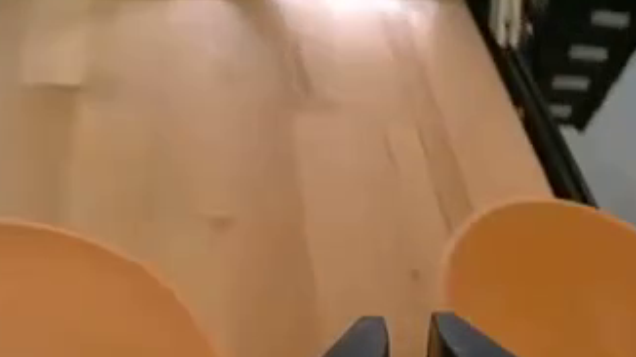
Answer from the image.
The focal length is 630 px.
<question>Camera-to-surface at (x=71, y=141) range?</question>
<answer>approx. 408 millimeters</answer>
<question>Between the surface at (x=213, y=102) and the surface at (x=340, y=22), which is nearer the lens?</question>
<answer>the surface at (x=213, y=102)</answer>
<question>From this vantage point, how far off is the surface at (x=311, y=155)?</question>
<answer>approx. 436 millimeters</answer>
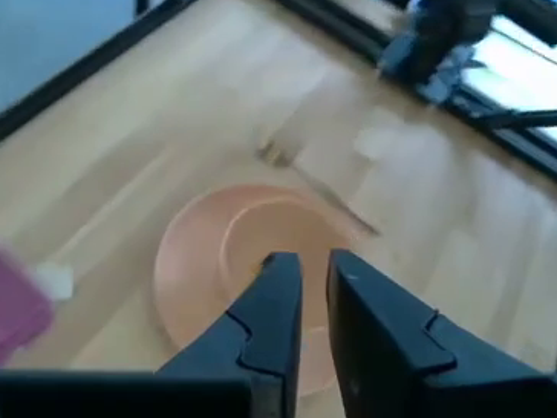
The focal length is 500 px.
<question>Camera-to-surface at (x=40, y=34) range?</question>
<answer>approx. 1679 millimeters</answer>
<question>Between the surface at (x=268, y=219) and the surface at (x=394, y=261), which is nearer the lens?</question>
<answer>the surface at (x=268, y=219)</answer>
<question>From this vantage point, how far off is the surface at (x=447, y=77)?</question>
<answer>approx. 837 millimeters</answer>
